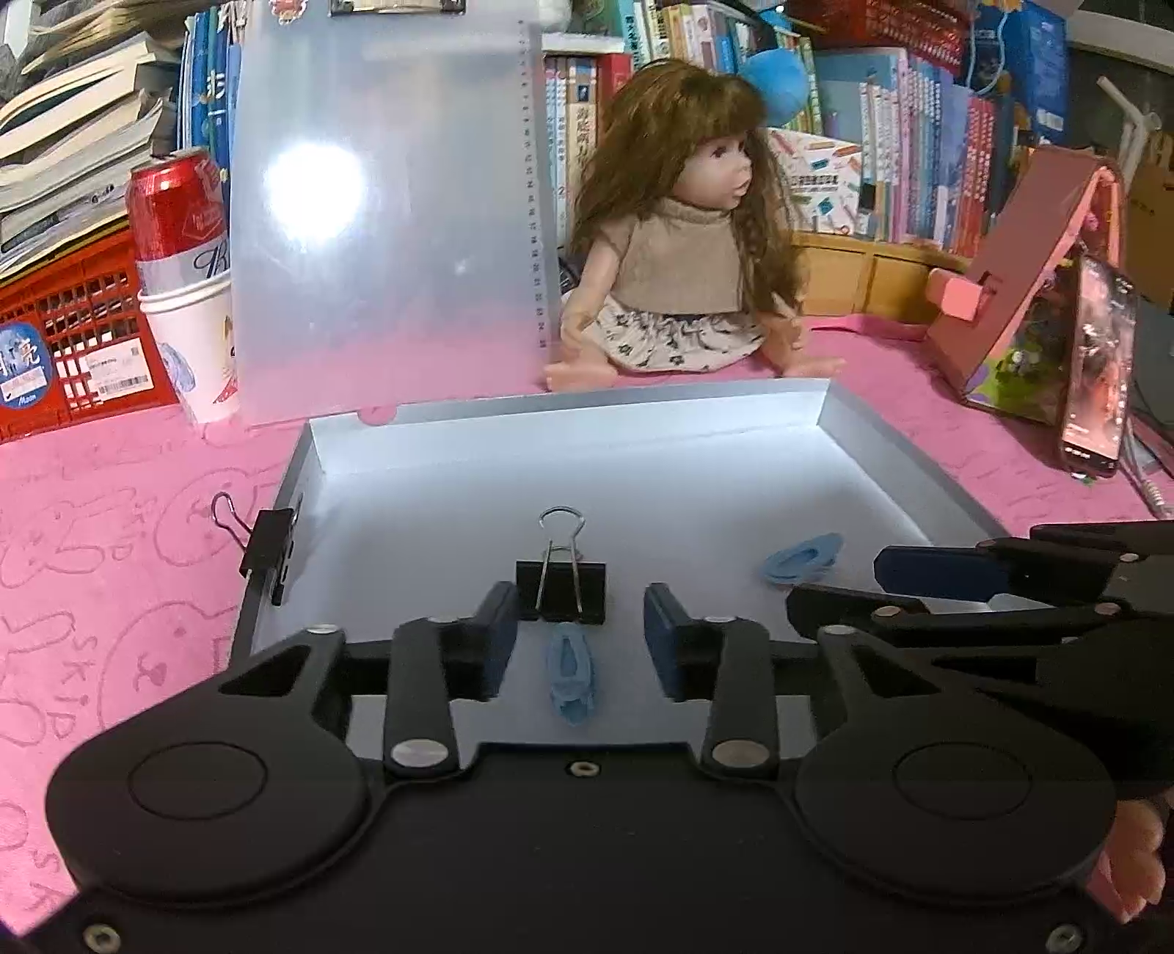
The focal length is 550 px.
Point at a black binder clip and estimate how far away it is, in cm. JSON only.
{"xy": [556, 591], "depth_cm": 19.2}
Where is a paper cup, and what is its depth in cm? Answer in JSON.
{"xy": [189, 323], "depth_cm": 26.9}
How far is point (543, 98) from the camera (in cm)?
33.2
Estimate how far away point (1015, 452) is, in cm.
31.8
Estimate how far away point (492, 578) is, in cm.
20.8
